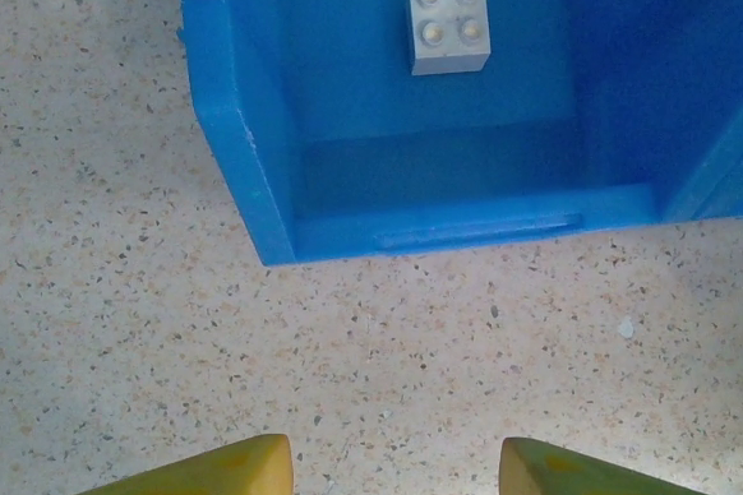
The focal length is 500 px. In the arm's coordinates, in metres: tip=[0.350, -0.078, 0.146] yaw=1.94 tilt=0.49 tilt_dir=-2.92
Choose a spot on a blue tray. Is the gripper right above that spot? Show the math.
Blue tray: at (267, 193)
Going straight down, the gripper lands at: (374, 360)
Gap right in the picture ≈ -0.032 m
Gap up in the picture ≈ 0.059 m
Picture right, in the arm's axes = (cos(yaw), sin(yaw)) = (cos(1.94), sin(1.94)) = (-0.361, 0.933)
Picture up, in the arm's axes = (-sin(yaw), cos(yaw)) = (-0.933, -0.361)
Move = gap right · picture right + gap up · picture up = -0.032 · (-0.361, 0.933) + 0.059 · (-0.933, -0.361) = (-0.043, -0.051) m
Goal = tip + move = (0.350, -0.078) + (-0.043, -0.051) = (0.307, -0.129) m
Distance to move = √((-0.043)² + (-0.051)²) = 0.067 m
Lined up (within 0.02 m)? 0.067 ≥ 0.02, so no
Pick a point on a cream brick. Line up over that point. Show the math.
Cream brick: at (448, 27)
Going straight down, the gripper lands at: (374, 360)
Gap right in the picture ≈ 0.030 m
Gap up in the picture ≈ 0.139 m
Picture right, in the arm's axes = (cos(yaw), sin(yaw)) = (cos(1.94), sin(1.94)) = (-0.361, 0.933)
Picture up, in the arm's axes = (-sin(yaw), cos(yaw)) = (-0.933, -0.361)
Move = gap right · picture right + gap up · picture up = 0.030 · (-0.361, 0.933) + 0.139 · (-0.933, -0.361) = (-0.141, -0.022) m
Goal = tip + move = (0.350, -0.078) + (-0.141, -0.022) = (0.209, -0.100) m
Distance to move = √((-0.141)² + (-0.022)²) = 0.143 m
Already lined up (within 0.02 m)? 0.143 ≥ 0.02, so no
